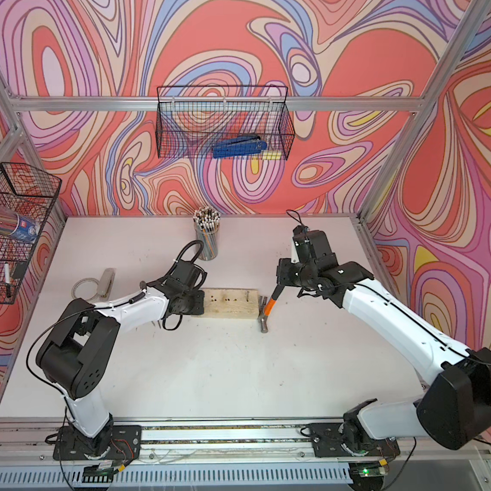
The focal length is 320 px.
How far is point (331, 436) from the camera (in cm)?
75.2
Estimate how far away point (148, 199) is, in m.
1.21
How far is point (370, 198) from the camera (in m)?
1.19
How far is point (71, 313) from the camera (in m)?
0.50
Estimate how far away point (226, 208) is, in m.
1.26
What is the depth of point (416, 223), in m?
0.97
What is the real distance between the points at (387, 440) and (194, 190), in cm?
92.8
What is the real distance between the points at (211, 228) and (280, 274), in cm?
30.5
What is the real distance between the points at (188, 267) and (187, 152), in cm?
48.6
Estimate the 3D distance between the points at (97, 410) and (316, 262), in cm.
51.6
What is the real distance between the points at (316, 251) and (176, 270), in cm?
31.7
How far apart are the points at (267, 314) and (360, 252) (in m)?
0.47
